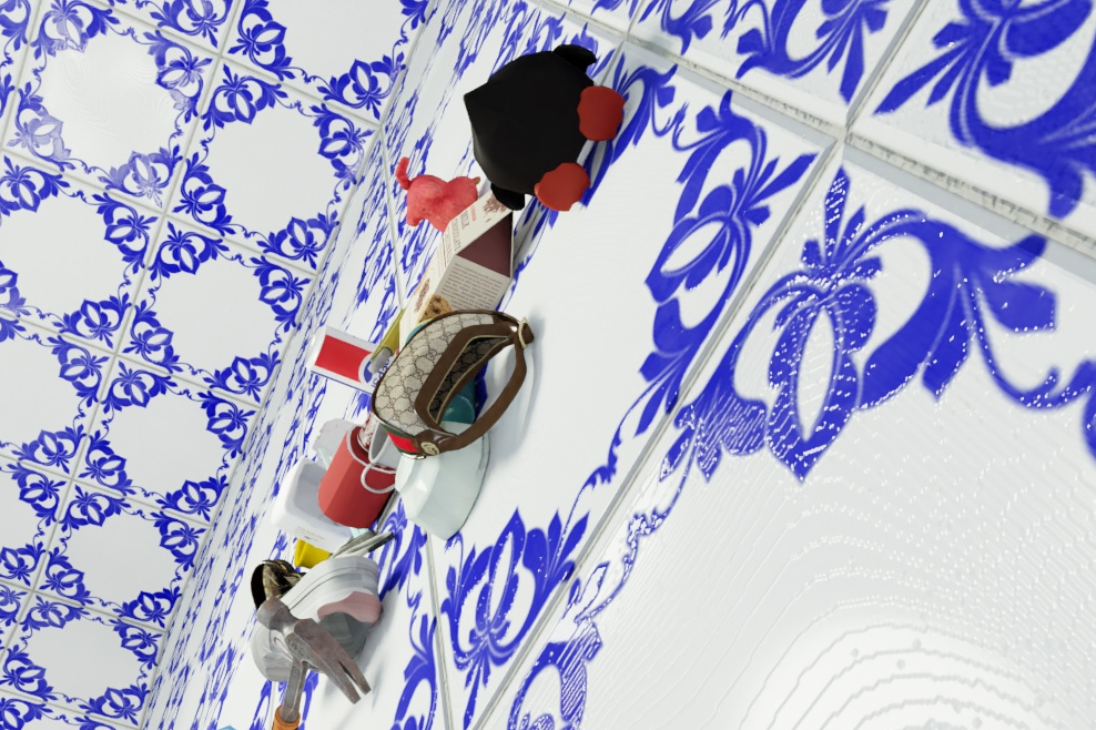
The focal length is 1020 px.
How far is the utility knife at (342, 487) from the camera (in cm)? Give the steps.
Edge pixels: (340, 445), (357, 529)
True size across the line of sight ≈ 11.0 cm
Size in the image = sqrt((357 - 340)^2 + (529 - 445)^2) = 86 px
Distance from the camera = focal length * true size / size in the image = 1020 * 11.0 / 86 = 130.5 cm
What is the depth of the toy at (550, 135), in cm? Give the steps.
Edge pixels: (561, 45), (560, 211)
True size across the line of sight ≈ 16.3 cm
Size in the image = sqrt((561 - 560)^2 + (211 - 45)^2) = 166 px
Distance from the camera = focal length * true size / size in the image = 1020 * 16.3 / 166 = 100.2 cm
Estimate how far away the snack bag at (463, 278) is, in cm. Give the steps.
Edge pixels: (476, 201), (400, 347)
True size across the line of sight ≈ 18.2 cm
Size in the image = sqrt((476 - 400)^2 + (347 - 201)^2) = 165 px
Distance from the camera = focal length * true size / size in the image = 1020 * 18.2 / 165 = 112.5 cm
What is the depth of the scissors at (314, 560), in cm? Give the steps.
Edge pixels: (273, 576), (391, 532)
True size across the line of sight ≈ 14.7 cm
Size in the image = sqrt((391 - 273)^2 + (576 - 532)^2) = 126 px
Distance from the camera = focal length * true size / size in the image = 1020 * 14.7 / 126 = 119.0 cm
